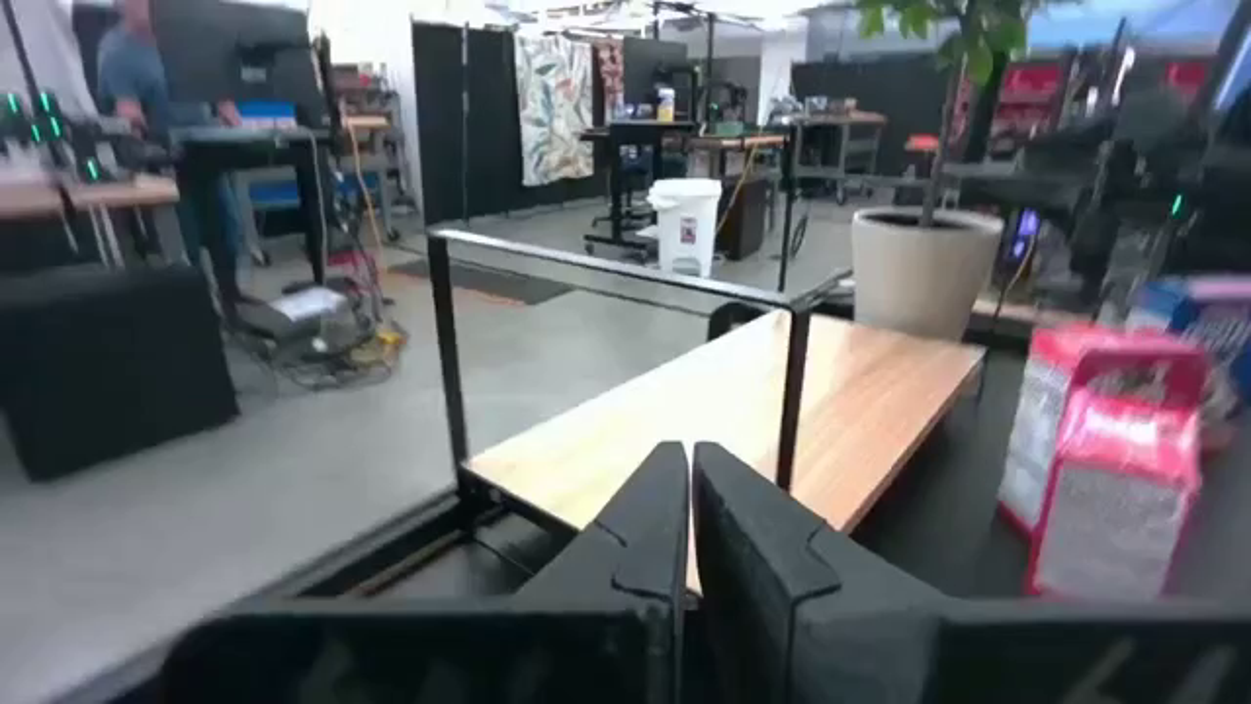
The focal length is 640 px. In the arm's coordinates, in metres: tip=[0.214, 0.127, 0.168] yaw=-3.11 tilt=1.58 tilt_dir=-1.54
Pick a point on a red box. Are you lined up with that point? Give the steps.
Red box: at (1122, 487)
Spot straight below the gripper: below the image
Offset right in the image ≈ 0.234 m
Offset up in the image ≈ 0.175 m
Image right, in the arm's axes = (cos(yaw), sin(yaw)) = (cos(-3.11), sin(-3.11)) = (-1.000, -0.032)
Image up, in the arm's axes = (-sin(yaw), cos(yaw)) = (0.032, -1.000)
Move = offset right × image right + offset up × image up = 0.234 × (-1.000, -0.032) + 0.175 × (0.032, -1.000) = (-0.228, -0.182) m
New position = tip + move = (0.214, 0.127) + (-0.228, -0.182) = (-0.014, -0.055) m
Length of the move = √((-0.228)² + (-0.182)²) = 0.292 m
Lined up (within 0.02 m)? 0.292 ≥ 0.02, so no
